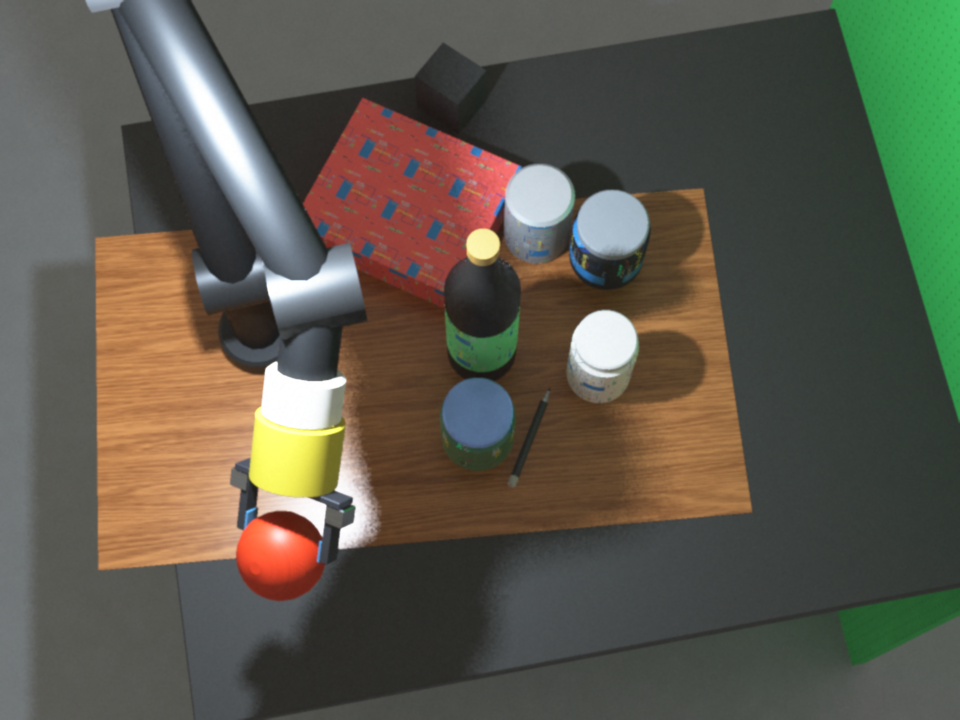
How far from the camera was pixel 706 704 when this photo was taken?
219.5 cm

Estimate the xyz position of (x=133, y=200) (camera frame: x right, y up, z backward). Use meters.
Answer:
(-0.396, 0.182, -1.701)

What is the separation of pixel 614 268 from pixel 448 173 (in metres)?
0.217

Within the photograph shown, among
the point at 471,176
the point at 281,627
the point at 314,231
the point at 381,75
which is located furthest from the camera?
the point at 381,75

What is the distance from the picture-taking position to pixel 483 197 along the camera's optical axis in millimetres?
1645

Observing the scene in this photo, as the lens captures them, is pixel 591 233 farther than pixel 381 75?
No

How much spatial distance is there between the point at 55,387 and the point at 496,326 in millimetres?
1119

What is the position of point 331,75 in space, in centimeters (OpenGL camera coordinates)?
(-25.2, 48.2, -252.5)

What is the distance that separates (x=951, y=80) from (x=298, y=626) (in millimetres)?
864

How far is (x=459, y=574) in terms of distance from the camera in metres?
1.566

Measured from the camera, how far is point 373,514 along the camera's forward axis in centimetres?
158.5

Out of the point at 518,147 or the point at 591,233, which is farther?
the point at 518,147

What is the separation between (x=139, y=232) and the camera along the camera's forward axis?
1.689 m

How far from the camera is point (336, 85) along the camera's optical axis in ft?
8.263

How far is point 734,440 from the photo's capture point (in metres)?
1.612

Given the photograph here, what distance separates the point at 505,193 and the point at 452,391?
0.255m

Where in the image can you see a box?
(406,198)

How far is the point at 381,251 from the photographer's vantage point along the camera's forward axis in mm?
1624
